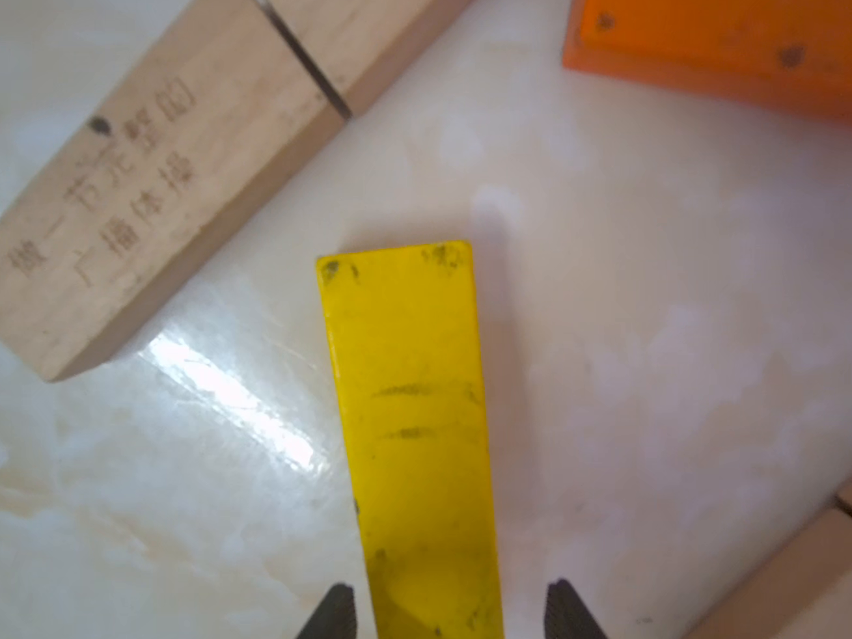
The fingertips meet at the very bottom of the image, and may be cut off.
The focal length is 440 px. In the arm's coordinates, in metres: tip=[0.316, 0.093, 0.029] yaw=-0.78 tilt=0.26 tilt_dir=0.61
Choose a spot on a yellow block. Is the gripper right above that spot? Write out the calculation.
Yellow block: pixel (420, 441)
Going straight down, the gripper lands at: (445, 609)
Gap right in the image ≈ -0.005 m
Gap up in the image ≈ 0.037 m
Image right, in the arm's axes = (cos(yaw), sin(yaw)) = (cos(-0.78), sin(-0.78)) = (0.711, -0.703)
Image up, in the arm's axes = (-sin(yaw), cos(yaw)) = (0.703, 0.711)
Move = gap right × image right + gap up × image up = -0.005 × (0.711, -0.703) + 0.037 × (0.703, 0.711) = (0.022, 0.030) m
Target = tip + move = (0.316, 0.093) + (0.022, 0.030) = (0.338, 0.123) m
Distance to move = √(0.022² + 0.030²) = 0.037 m
Lined up (within 0.02 m)? 0.037 ≥ 0.02, so no
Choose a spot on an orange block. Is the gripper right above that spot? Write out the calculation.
Orange block: pixel (824, 49)
Going straight down, the gripper lands at: (445, 609)
Gap right in the image ≈ 0.064 m
Gap up in the image ≈ 0.101 m
Image right, in the arm's axes = (cos(yaw), sin(yaw)) = (cos(-0.78), sin(-0.78)) = (0.711, -0.703)
Image up, in the arm's axes = (-sin(yaw), cos(yaw)) = (0.703, 0.711)
Move = gap right × image right + gap up × image up = 0.064 × (0.711, -0.703) + 0.101 × (0.703, 0.711) = (0.117, 0.027) m
Target = tip + move = (0.316, 0.093) + (0.117, 0.027) = (0.433, 0.120) m
Distance to move = √(0.117² + 0.027²) = 0.120 m
Lined up (within 0.02 m)? 0.120 ≥ 0.02, so no
